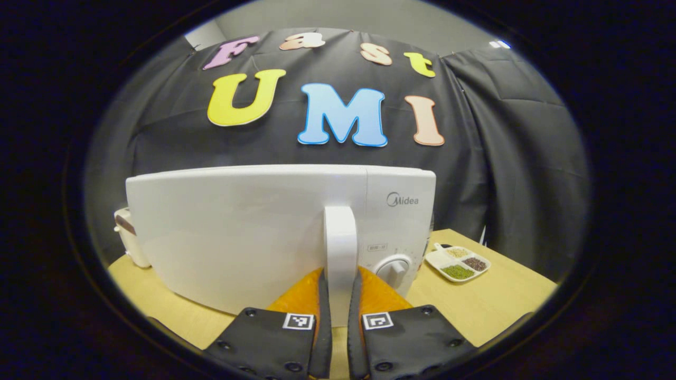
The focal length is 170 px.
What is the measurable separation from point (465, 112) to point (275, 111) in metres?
1.022

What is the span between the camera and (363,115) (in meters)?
0.615

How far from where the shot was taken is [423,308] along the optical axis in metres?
0.062

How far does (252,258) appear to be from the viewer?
13.6 cm

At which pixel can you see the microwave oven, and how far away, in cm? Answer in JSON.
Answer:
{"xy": [254, 232], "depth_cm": 13.3}

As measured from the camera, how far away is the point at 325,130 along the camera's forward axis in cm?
59.3

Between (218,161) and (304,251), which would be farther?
(218,161)

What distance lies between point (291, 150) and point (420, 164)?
0.532 meters

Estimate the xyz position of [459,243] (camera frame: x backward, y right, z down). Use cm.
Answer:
(-43.0, 40.0, 19.2)

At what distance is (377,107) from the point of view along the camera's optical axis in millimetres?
626

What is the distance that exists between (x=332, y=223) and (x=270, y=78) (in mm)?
765

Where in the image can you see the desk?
(491, 305)

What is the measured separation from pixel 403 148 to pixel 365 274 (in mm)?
655

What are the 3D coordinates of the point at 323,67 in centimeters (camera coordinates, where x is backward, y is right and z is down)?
(-57.7, -6.9, -66.1)

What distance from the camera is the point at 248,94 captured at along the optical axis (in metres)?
0.515

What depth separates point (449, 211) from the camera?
0.662m

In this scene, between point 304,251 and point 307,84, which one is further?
point 307,84

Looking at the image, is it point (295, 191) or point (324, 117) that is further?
point (324, 117)

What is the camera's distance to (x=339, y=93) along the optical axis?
0.598m
